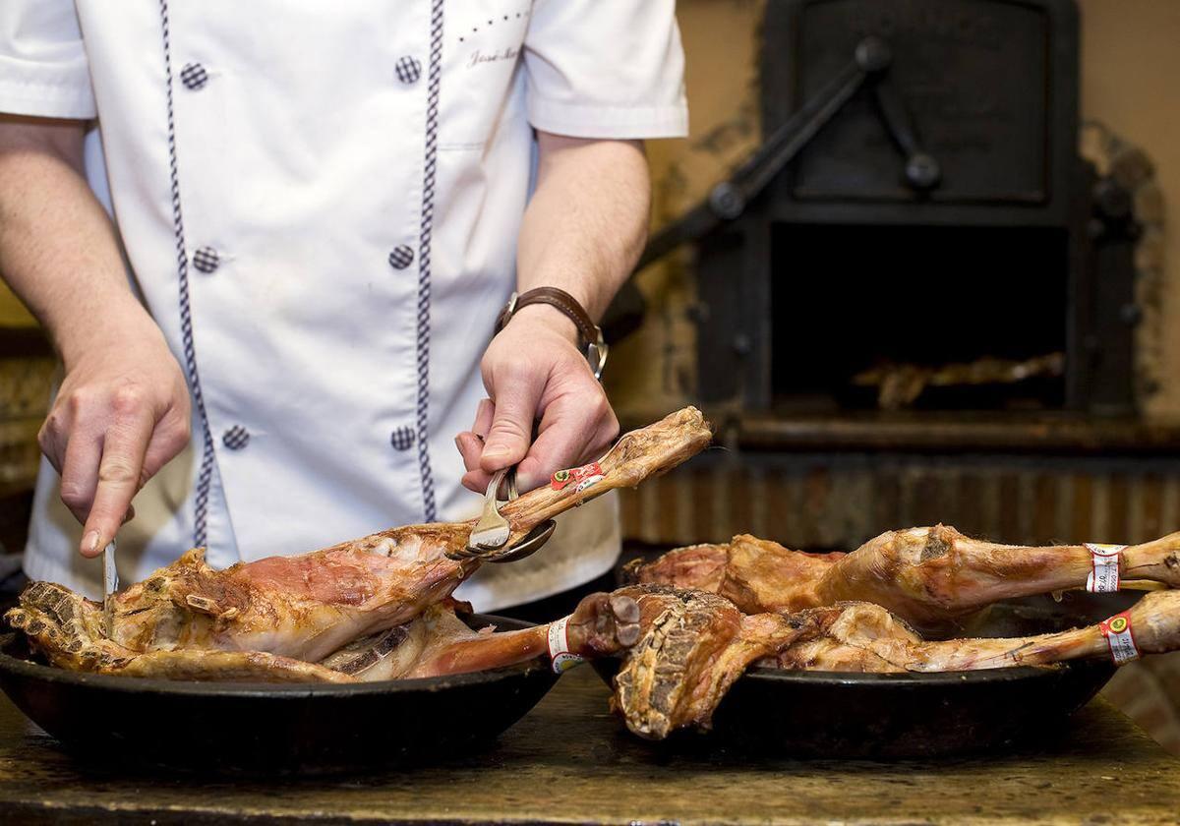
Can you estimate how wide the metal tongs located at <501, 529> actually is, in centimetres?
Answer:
4.6 centimetres
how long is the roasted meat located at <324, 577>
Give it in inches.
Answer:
17.2 inches
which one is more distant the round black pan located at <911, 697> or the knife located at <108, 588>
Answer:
the knife
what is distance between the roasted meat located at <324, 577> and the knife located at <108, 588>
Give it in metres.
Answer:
0.148 metres
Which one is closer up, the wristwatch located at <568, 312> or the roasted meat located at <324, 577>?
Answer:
the roasted meat
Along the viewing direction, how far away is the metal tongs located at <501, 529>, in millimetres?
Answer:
1261 millimetres
